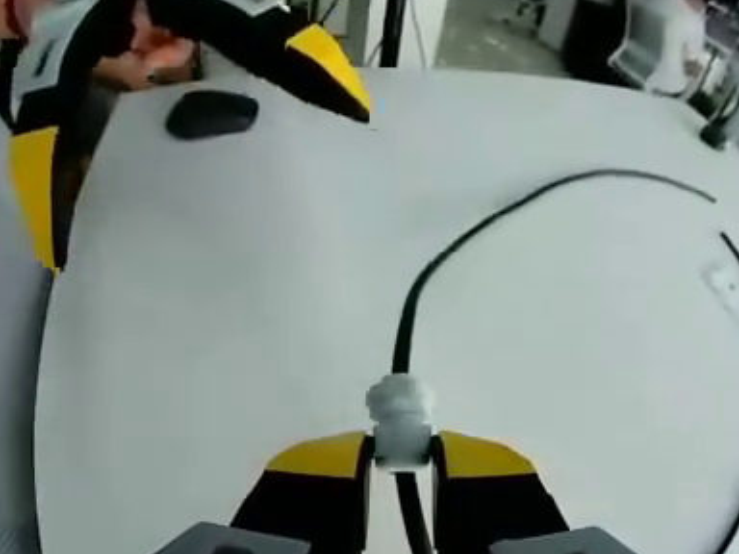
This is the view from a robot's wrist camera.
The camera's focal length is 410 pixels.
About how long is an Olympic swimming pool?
50 metres
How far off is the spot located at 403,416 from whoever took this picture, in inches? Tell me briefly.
It's 4.5 inches away.
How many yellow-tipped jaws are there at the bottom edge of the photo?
There are two yellow-tipped jaws at the bottom edge.
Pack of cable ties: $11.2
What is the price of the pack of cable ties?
$11.2
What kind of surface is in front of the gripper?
It is a plain white tabletop.
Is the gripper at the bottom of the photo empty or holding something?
It is holding a whitish, translucent piece between its jaws.
